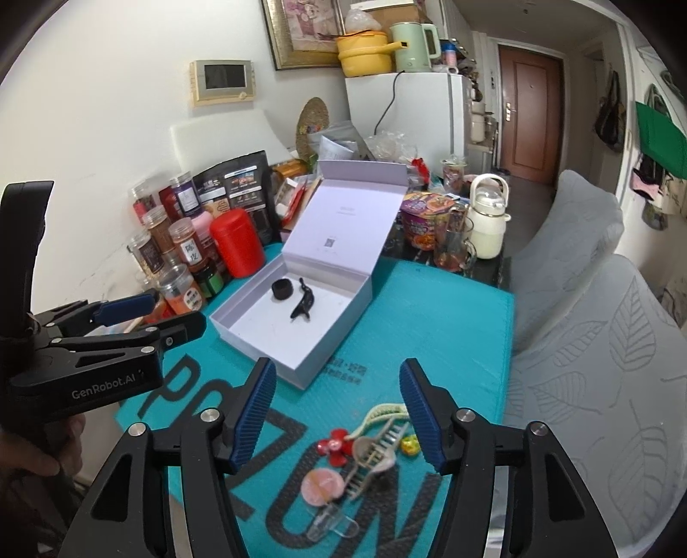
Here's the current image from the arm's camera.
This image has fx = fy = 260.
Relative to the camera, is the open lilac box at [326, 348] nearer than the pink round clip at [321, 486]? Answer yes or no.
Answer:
no
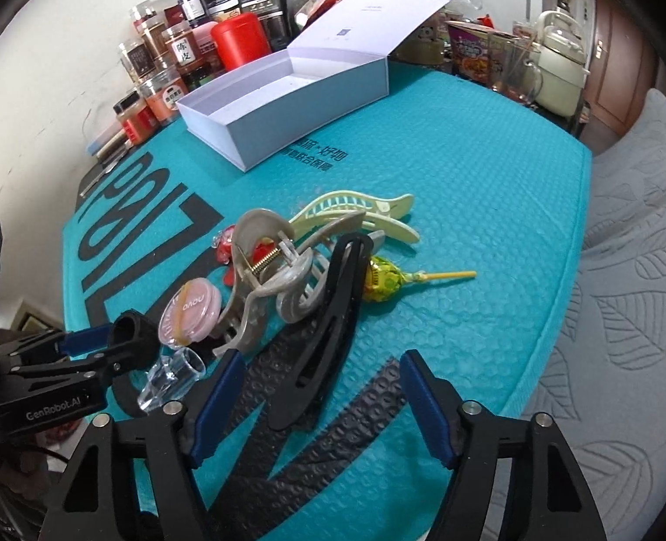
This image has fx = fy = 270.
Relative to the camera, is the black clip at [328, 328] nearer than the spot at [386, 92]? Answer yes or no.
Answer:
yes
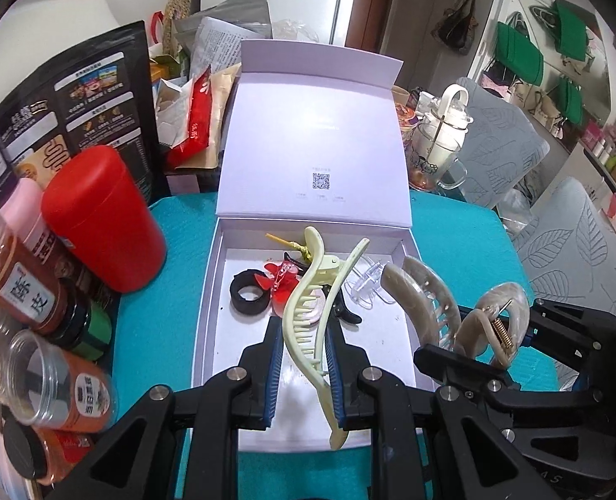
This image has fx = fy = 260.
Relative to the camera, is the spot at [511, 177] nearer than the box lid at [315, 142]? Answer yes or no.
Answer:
no
